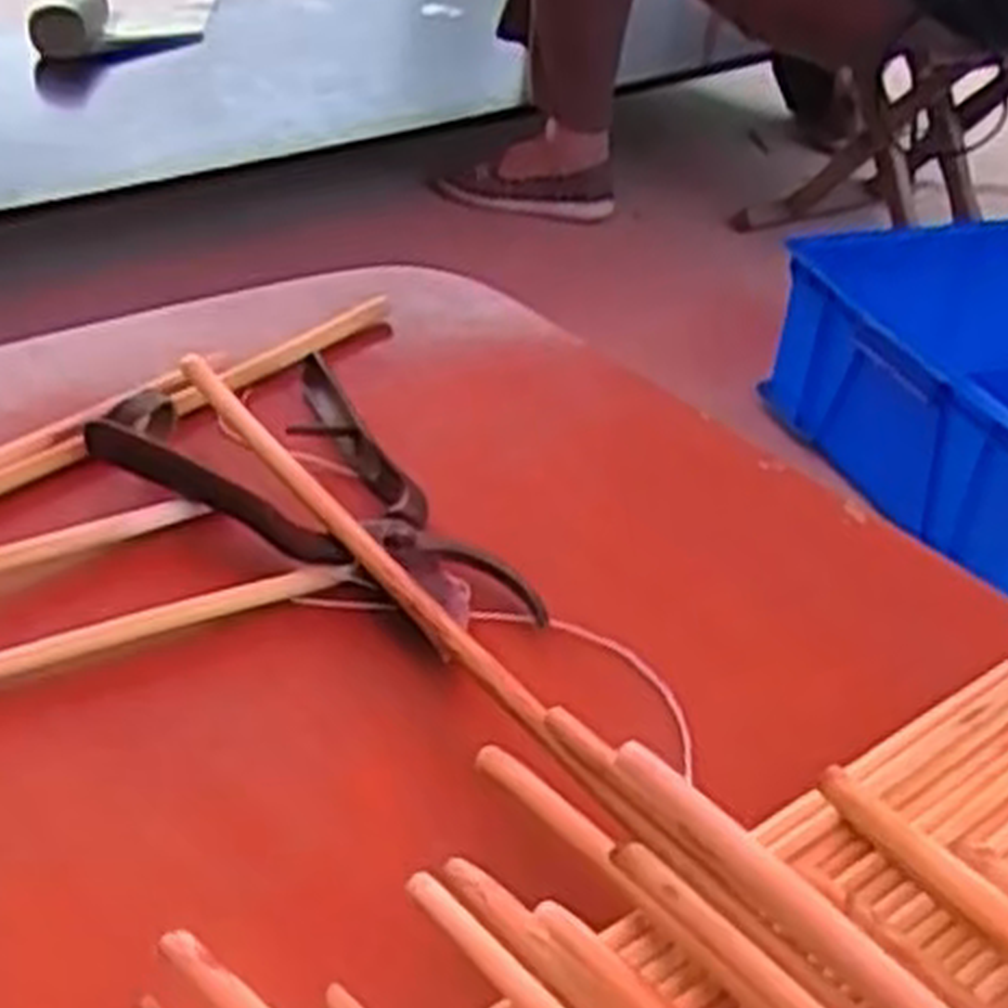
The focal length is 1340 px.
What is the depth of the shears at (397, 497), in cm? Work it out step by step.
Edge pixels: (116, 402), (550, 622)
Actual size across the line of sight ≈ 18.8 cm
Size in pixels = √((550 - 116)² + (622 - 402)²) = 487 px
Depth = focal length · actual size / size in pixels = 1340 · 18.8 / 487 = 51.7 cm
